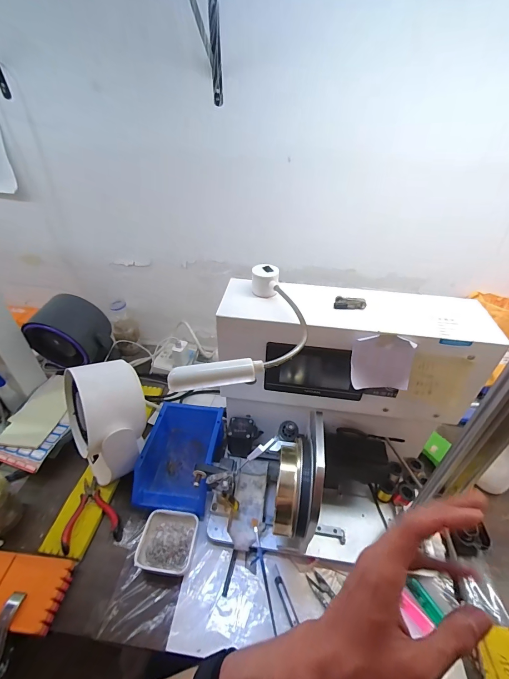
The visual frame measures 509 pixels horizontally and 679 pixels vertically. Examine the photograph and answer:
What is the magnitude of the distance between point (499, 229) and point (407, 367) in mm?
441

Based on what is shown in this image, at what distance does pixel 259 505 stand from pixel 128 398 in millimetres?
282

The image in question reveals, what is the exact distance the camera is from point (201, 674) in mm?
257

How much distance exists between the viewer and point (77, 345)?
0.725 meters

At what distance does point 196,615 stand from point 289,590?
5.26 inches

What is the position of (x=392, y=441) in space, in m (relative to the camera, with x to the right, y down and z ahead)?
(0.244, 0.180, 0.559)

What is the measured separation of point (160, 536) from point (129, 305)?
0.544 m

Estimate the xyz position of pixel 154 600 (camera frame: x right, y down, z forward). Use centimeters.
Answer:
(-14.0, 36.8, 44.6)

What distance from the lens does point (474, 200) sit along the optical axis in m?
0.604

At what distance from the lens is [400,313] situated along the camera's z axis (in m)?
0.413

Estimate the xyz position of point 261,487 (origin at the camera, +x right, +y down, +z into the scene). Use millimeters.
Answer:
(12, 256, 550)

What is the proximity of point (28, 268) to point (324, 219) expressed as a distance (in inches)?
29.31

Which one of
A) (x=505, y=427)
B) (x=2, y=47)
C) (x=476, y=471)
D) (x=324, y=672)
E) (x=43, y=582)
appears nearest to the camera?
(x=324, y=672)

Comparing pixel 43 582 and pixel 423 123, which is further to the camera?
pixel 423 123

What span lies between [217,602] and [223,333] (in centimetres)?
38.2

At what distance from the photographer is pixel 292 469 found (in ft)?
1.320

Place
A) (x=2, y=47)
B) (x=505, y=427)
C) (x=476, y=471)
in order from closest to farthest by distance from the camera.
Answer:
(x=505, y=427), (x=476, y=471), (x=2, y=47)

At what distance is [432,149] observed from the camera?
1.859 feet

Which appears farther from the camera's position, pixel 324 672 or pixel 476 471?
pixel 476 471

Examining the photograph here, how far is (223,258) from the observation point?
2.388 feet

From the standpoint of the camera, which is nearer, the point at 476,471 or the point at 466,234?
the point at 476,471

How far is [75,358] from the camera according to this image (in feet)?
2.451

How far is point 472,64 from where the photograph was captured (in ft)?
1.613
